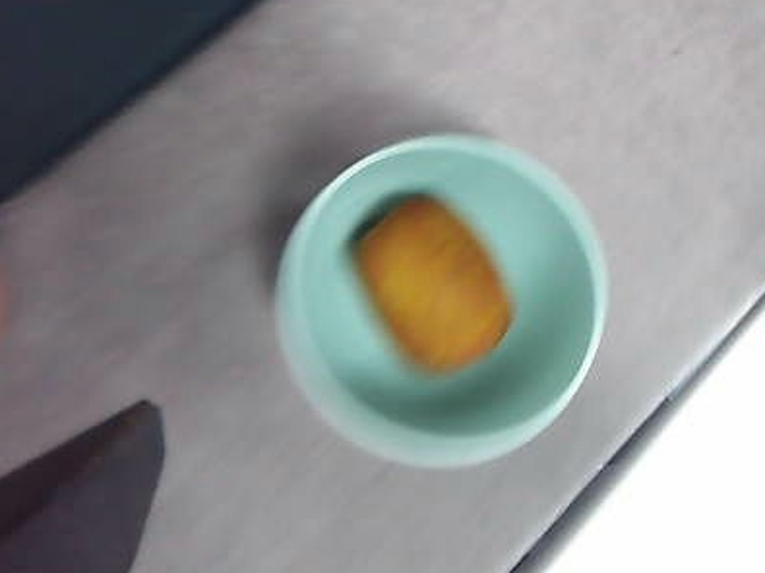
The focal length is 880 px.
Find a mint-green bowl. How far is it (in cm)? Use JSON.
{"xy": [465, 417], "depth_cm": 34.4}
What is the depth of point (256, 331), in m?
0.37
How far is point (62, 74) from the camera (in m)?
0.37
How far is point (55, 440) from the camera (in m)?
0.35
